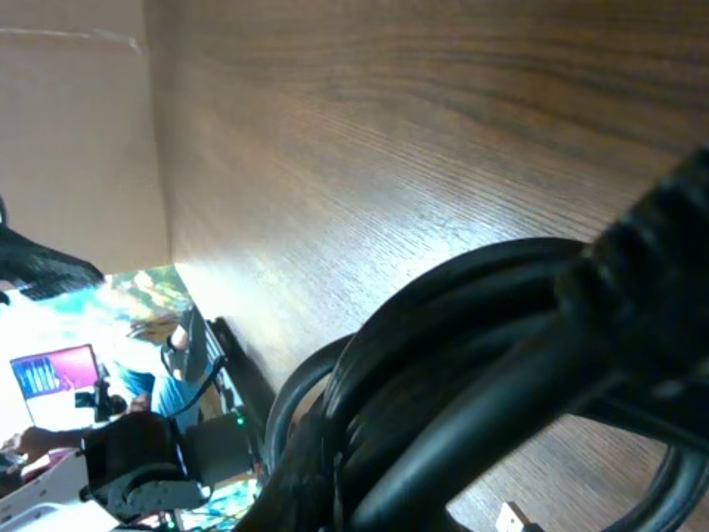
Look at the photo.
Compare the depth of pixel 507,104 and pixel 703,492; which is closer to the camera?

pixel 703,492

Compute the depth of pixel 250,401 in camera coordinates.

51.2 cm

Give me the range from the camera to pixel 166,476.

41.5 cm

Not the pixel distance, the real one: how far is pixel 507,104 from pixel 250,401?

42.6 cm

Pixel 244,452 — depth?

46.6 cm

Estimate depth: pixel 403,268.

25.6 cm

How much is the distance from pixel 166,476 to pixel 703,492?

40.1 cm

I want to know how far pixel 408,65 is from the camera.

22.6 cm

